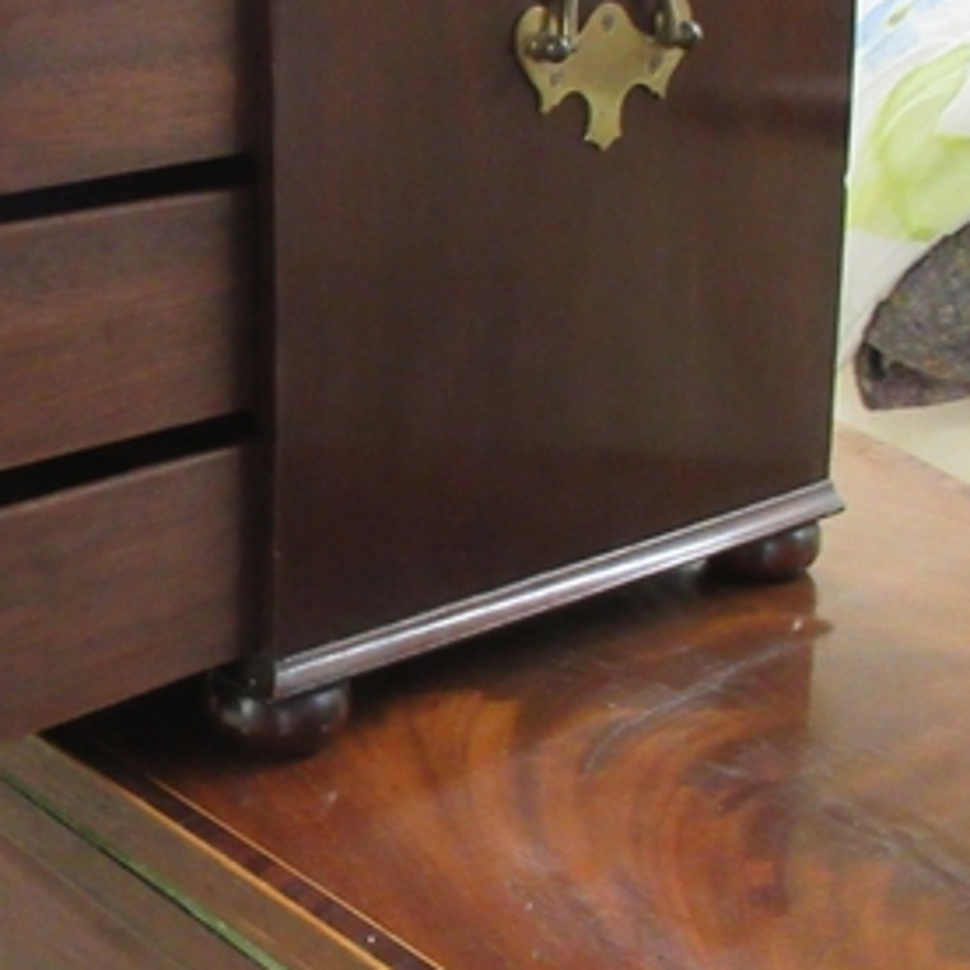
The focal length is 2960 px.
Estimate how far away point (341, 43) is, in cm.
92.6
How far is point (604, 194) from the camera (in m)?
1.002
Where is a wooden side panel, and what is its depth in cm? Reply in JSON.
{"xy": [432, 138], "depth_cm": 95.3}
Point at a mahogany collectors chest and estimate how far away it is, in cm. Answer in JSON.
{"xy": [124, 176], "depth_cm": 98.9}
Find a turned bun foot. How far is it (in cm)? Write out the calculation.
Pixel: (278, 716)
Edges: (208, 709), (344, 723)
Size in pixels = sqrt((344 - 208)^2 + (723 - 709)^2) = 137 px
True size: about 4.5 cm
Depth = focal length * true size / size in pixels = 2960 * 4.5 / 137 = 97.2 cm
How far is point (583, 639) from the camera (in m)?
1.055
